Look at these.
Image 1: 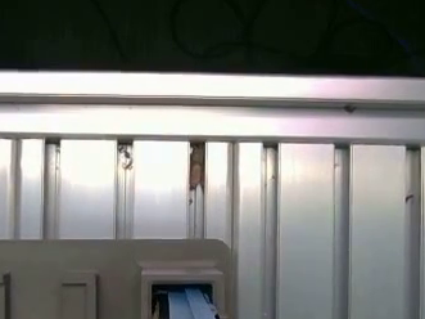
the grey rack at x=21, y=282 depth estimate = 25 centimetres.
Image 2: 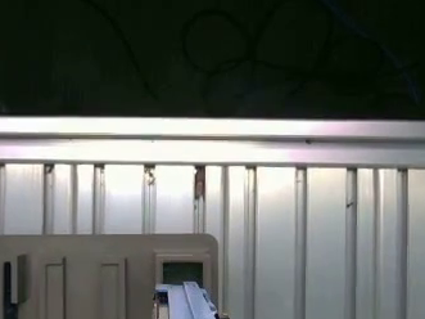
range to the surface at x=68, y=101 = 125 centimetres.
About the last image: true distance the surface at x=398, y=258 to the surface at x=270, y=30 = 98 centimetres.
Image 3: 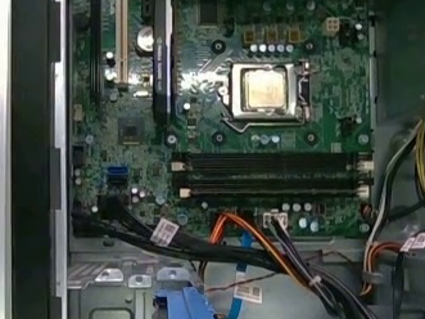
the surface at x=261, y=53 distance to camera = 44 centimetres.
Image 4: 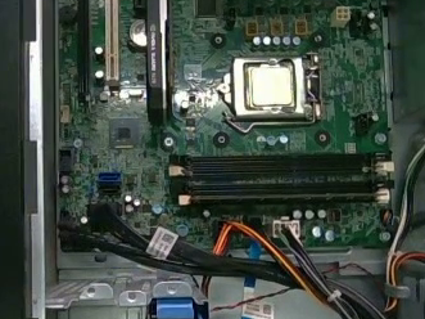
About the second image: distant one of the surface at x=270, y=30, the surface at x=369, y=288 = The surface at x=270, y=30.
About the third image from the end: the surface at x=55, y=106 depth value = 124 centimetres.
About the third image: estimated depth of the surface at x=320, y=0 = 45 centimetres.
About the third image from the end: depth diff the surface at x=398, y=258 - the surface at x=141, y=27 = -87 centimetres.
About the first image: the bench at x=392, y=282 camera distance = 29 centimetres.
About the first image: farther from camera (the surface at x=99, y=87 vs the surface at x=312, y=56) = The surface at x=312, y=56.
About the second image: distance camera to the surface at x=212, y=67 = 128 centimetres.
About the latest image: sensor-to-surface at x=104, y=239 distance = 32 centimetres.
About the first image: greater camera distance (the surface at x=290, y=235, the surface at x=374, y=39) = The surface at x=374, y=39.
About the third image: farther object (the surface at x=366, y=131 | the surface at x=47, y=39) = The surface at x=366, y=131.
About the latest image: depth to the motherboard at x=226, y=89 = 39 centimetres.
